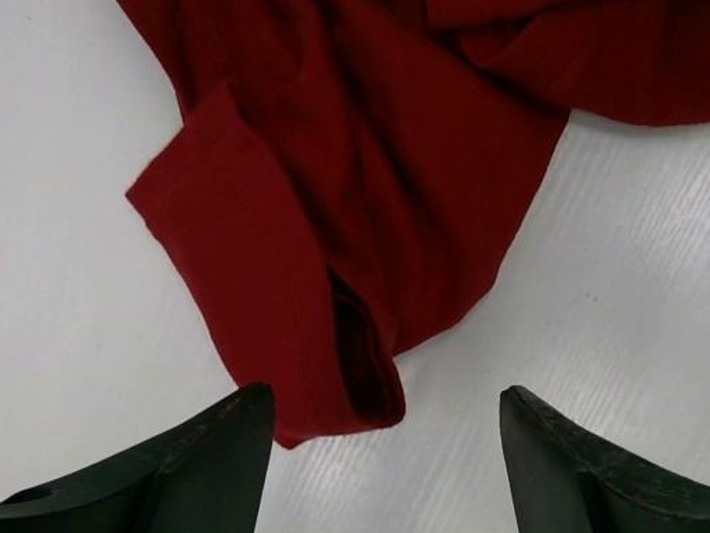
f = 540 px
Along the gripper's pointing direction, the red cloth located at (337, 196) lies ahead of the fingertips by 0.07 meters.
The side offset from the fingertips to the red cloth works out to 0.02 meters to the left.
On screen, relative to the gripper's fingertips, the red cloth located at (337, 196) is higher.
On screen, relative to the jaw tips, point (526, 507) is lower.
